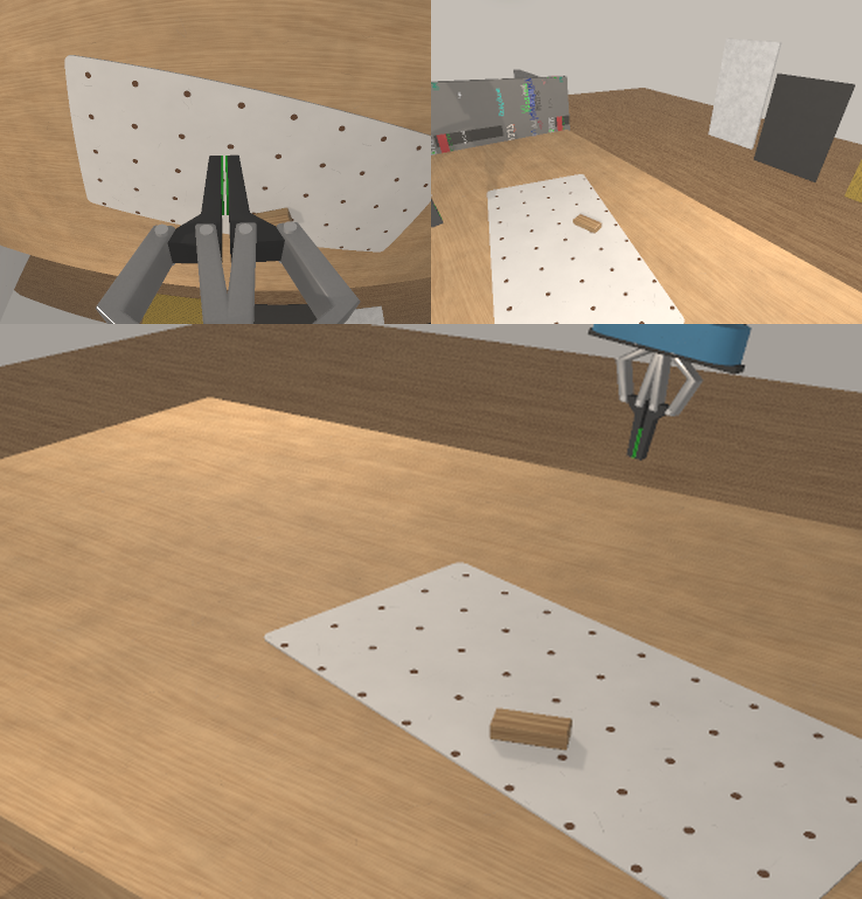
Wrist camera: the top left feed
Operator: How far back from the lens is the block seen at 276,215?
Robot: Somewhere near 38.3 cm.
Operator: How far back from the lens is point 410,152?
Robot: Somewhere near 30.0 cm.
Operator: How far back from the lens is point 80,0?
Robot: Somewhere near 23.0 cm.
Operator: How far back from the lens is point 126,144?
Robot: Somewhere near 34.4 cm.
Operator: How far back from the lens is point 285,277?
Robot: Somewhere near 53.9 cm.
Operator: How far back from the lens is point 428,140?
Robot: Somewhere near 28.5 cm.
